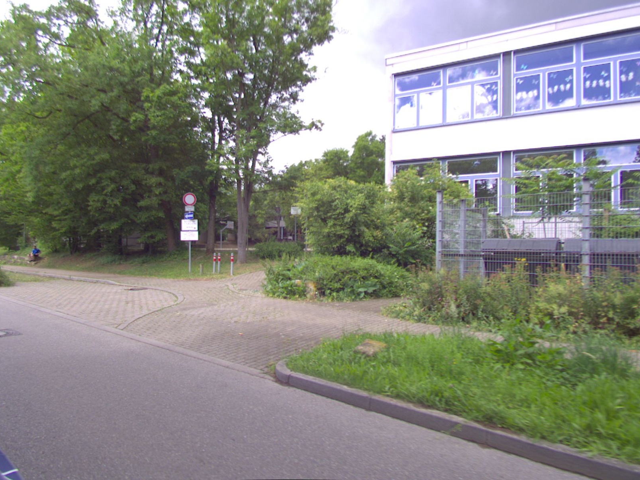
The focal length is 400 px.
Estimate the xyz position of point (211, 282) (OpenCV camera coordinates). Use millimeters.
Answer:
(-4390, 1684, 15905)

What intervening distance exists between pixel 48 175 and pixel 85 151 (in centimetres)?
392

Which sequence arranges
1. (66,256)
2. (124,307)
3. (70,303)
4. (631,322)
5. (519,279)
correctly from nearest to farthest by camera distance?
(631,322), (519,279), (124,307), (70,303), (66,256)

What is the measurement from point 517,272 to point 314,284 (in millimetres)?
4493

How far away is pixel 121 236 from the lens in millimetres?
25856

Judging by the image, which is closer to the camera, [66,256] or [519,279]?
[519,279]

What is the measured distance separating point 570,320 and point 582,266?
122 cm

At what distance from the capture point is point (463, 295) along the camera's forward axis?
728 cm

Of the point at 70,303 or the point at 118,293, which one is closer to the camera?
the point at 70,303

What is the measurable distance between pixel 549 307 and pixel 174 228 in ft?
72.9

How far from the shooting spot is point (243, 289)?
13243mm

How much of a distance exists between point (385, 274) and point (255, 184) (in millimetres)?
11095

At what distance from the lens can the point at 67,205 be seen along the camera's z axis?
805 inches

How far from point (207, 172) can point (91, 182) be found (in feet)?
19.4

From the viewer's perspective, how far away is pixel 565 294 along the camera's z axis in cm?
613

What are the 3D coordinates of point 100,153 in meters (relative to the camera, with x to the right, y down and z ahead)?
(-12.13, -4.66, 21.27)

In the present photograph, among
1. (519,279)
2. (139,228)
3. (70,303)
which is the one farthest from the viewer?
(139,228)

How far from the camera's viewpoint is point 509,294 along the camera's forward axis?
265 inches

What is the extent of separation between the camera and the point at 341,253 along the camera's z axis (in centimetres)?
1261

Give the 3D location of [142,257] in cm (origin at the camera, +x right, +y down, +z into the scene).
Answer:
(-1184, 110, 2586)

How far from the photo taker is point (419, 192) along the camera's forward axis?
1355 centimetres

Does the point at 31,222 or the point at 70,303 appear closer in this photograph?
the point at 70,303

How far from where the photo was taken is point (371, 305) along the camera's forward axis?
29.9 feet
